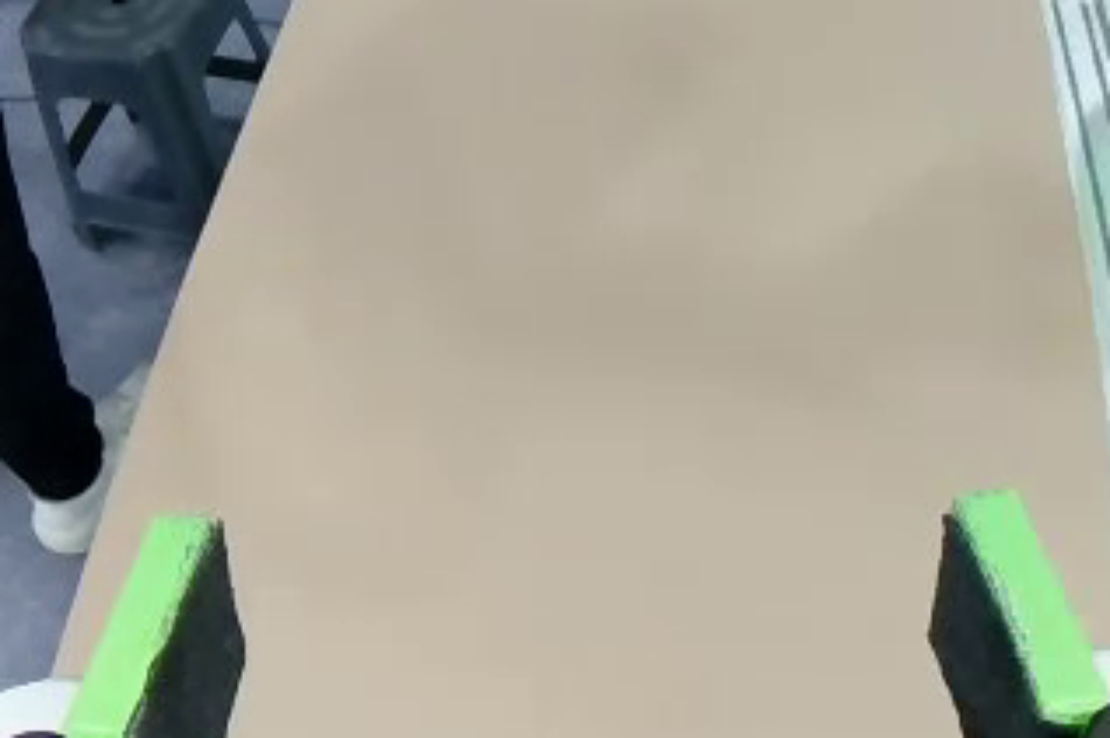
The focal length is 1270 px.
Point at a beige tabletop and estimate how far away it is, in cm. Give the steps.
Location: (625, 208)
Edge pixels: (152, 398), (1101, 375)
Size in pixels = √((1101 − 152)² + (398 − 375)²) = 949 px
Actual size ≈ 59.4 cm
Distance = focal length × actual size ÷ size in pixels = 1270 × 59.4 ÷ 949 = 79.5 cm
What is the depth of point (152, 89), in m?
1.649
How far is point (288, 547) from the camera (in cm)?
69.3
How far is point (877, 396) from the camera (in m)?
0.747
